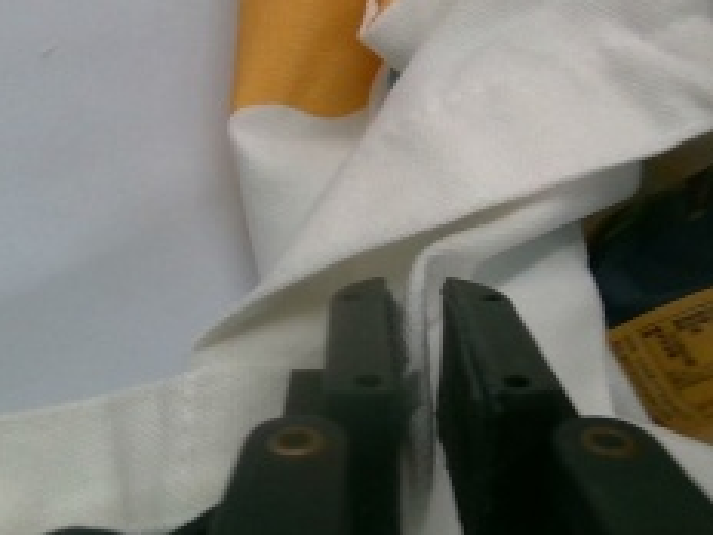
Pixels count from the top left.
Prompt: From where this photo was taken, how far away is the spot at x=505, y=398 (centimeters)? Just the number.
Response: 7.4

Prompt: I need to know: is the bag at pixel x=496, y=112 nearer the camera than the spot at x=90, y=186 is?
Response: yes

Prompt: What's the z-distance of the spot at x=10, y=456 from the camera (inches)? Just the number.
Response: 4.3

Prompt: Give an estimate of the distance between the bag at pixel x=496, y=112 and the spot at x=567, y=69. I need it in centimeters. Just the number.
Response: 1.3

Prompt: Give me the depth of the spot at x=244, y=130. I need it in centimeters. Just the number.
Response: 14.0

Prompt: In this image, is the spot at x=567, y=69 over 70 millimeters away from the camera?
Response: yes

